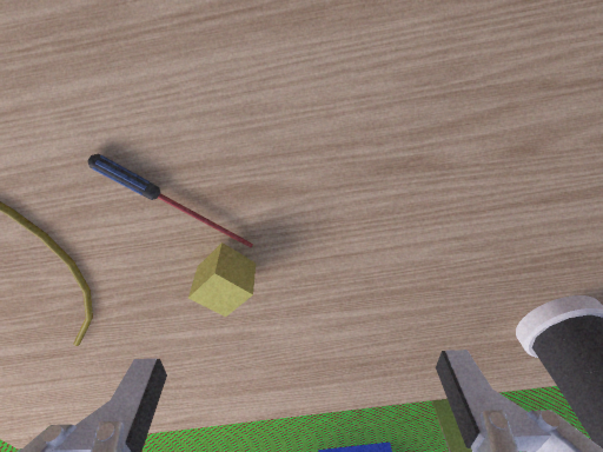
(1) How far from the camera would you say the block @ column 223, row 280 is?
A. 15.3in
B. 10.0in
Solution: B
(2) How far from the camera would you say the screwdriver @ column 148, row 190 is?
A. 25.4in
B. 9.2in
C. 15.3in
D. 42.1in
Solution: B
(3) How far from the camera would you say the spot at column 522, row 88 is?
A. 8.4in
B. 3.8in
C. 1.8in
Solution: A
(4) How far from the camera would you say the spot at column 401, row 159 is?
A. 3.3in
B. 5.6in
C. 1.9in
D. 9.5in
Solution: D
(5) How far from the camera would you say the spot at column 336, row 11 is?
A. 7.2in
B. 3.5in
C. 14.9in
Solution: A
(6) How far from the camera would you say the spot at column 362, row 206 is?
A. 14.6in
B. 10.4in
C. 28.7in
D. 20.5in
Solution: B
